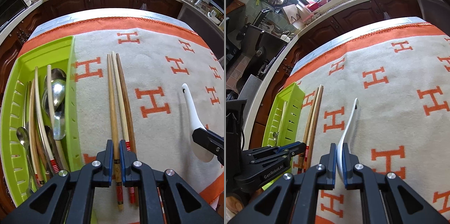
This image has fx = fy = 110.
Input: Farther one, the green tray near (70,56) or the dark brown chopstick near (126,100)?
Output: The dark brown chopstick.
Input: Farther one, the point at (89,165) or the point at (184,110)?
Output: The point at (184,110).
Input: Farther one, the point at (133,69) or the point at (71,144)?
Output: The point at (133,69).
Input: Farther one, the point at (45,66) or the point at (56,112)?
Output: The point at (45,66).
Input: What's the range from the camera to the point at (58,53)?
Output: 14.6 cm.
